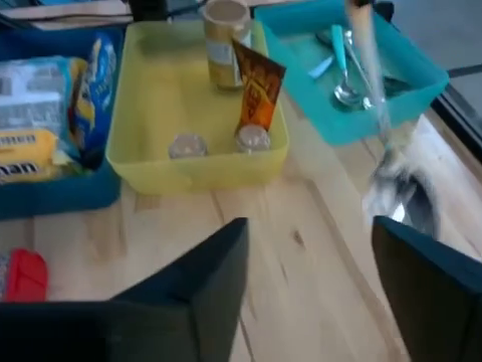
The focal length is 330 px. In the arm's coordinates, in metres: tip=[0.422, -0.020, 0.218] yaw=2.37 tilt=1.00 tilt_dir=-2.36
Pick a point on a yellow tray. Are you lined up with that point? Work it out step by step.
Yellow tray: at (171, 104)
Spot straight below the gripper: (293, 351)
Gap right in the image: about -0.170 m
Gap up in the image: about 0.309 m
Image right, in the arm's axes = (cos(yaw), sin(yaw)) = (cos(2.37), sin(2.37)) = (-0.717, 0.697)
Image up, in the arm's axes = (-sin(yaw), cos(yaw)) = (-0.697, -0.717)
Move = gap right * image right + gap up * image up = -0.170 * (-0.717, 0.697) + 0.309 * (-0.697, -0.717) = (-0.093, -0.340) m
New position = tip + move = (0.422, -0.020) + (-0.093, -0.340) = (0.329, -0.360) m
Distance to move = sqrt((-0.093)^2 + (-0.340)^2) = 0.352 m
Lined up (within 0.02 m)? 0.352 >= 0.02, so no
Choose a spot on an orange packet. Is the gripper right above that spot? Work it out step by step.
Orange packet: at (262, 71)
Spot straight below the gripper: (293, 351)
Gap right in the image: about -0.035 m
Gap up in the image: about 0.249 m
Image right, in the arm's axes = (cos(yaw), sin(yaw)) = (cos(2.37), sin(2.37)) = (-0.717, 0.697)
Image up, in the arm's axes = (-sin(yaw), cos(yaw)) = (-0.697, -0.717)
Move = gap right * image right + gap up * image up = -0.035 * (-0.717, 0.697) + 0.249 * (-0.697, -0.717) = (-0.148, -0.203) m
New position = tip + move = (0.422, -0.020) + (-0.148, -0.203) = (0.274, -0.223) m
Distance to move = sqrt((-0.148)^2 + (-0.203)^2) = 0.251 m
Lined up (within 0.02 m)? 0.251 >= 0.02, so no
